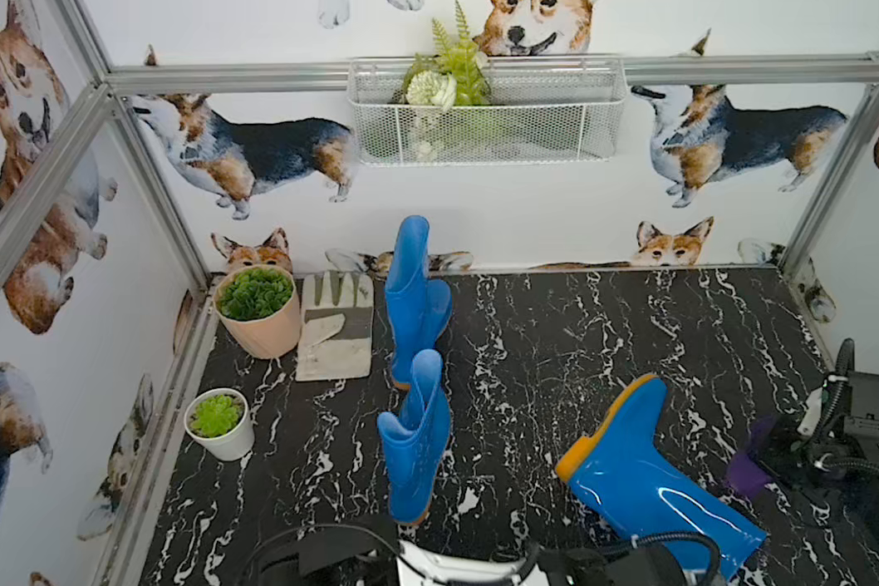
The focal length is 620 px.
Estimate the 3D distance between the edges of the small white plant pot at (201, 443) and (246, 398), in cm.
9.1
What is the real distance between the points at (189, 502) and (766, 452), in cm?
81.3
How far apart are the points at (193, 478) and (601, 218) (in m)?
0.85
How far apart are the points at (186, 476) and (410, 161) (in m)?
0.60
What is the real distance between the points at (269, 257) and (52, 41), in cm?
49.7
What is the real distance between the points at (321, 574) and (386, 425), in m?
0.25
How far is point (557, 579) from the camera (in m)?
0.61
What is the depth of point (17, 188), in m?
0.76
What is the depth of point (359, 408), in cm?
104.3
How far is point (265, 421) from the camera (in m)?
1.03
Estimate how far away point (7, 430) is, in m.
0.73
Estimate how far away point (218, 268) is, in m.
1.24
